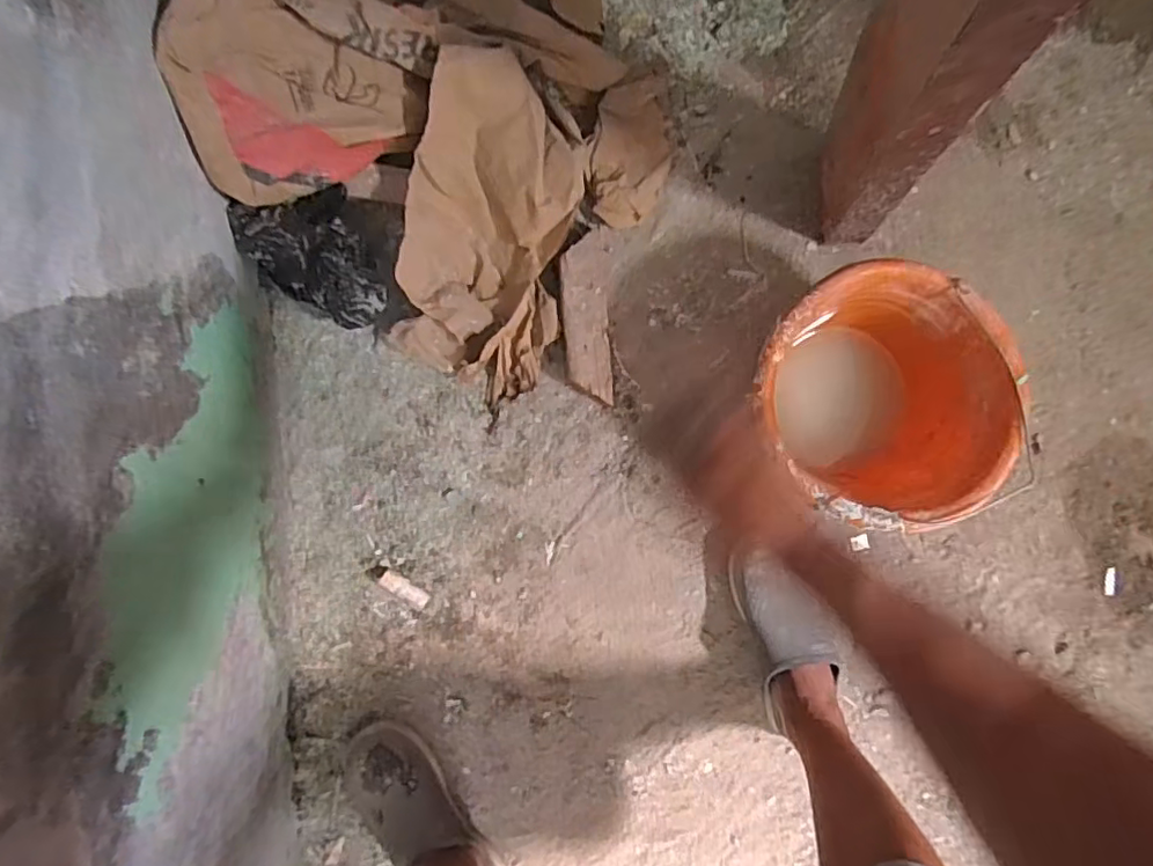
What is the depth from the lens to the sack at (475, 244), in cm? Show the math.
Edges: (507, 48), (452, 370)
Actual size across the line of sight: about 33.5 cm
Size in the image = sqrt((507 - 452)^2 + (370 - 48)^2) = 327 px
Focal length: about 660 px
Distance = focal length * actual size / size in the image = 660 * 33.5 / 327 = 67.6 cm
